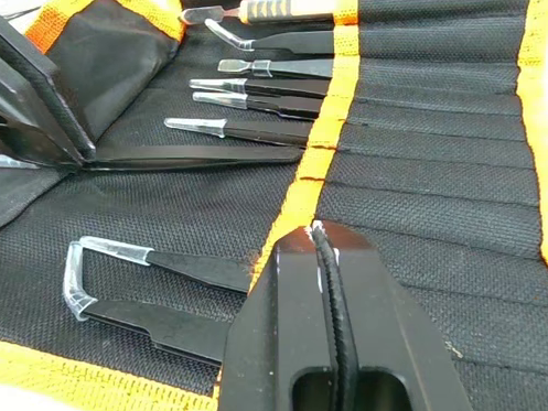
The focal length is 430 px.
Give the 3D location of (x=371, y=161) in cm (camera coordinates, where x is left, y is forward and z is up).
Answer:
(-2.9, 12.8, 1.3)

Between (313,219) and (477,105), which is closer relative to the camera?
(313,219)

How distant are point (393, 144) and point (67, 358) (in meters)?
0.104

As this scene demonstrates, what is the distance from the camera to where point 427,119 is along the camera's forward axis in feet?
0.465

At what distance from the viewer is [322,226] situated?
0.101 metres

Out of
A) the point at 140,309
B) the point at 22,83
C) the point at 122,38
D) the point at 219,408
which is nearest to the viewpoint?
the point at 219,408

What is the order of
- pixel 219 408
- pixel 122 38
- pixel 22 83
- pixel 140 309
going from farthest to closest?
pixel 122 38 > pixel 22 83 > pixel 140 309 > pixel 219 408

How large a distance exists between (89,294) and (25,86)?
2.79 inches

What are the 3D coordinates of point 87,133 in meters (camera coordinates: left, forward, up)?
(0.063, 0.146, 0.024)

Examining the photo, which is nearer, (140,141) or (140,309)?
(140,309)

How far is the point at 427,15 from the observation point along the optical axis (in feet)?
0.524

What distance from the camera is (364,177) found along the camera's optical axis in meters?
0.123

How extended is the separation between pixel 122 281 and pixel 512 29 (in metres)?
0.154

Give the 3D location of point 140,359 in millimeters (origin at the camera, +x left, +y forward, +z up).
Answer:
(28, 92, -33)

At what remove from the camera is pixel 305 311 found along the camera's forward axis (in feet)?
0.219

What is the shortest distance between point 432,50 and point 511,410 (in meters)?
0.127

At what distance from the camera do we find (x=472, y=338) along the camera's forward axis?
0.087m

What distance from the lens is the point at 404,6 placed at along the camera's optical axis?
161 mm

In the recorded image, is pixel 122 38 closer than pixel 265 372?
No

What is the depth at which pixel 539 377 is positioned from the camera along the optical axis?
0.081 m

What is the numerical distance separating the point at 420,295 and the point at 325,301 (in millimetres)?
35

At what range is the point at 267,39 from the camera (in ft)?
0.592
